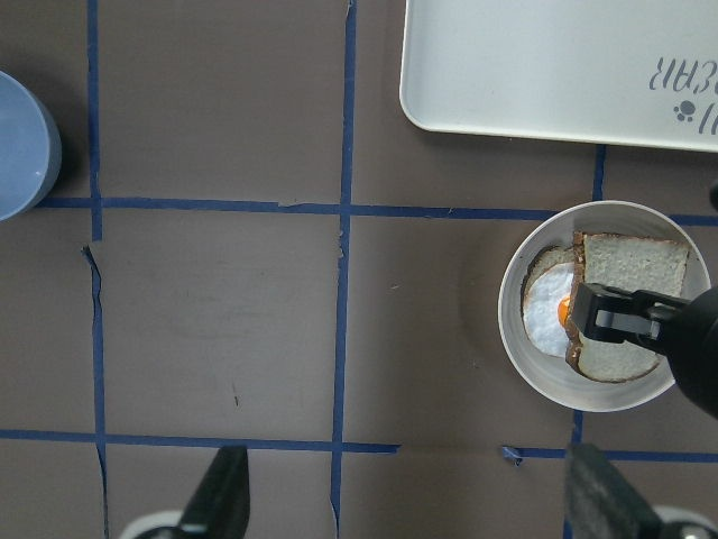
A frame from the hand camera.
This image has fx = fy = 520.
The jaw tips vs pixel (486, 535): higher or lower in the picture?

higher

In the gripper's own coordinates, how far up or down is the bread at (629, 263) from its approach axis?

3.2 cm up

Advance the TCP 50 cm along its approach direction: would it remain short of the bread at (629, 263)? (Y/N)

N

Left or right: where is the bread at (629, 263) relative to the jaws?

right

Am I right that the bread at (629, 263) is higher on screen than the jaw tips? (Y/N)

Y

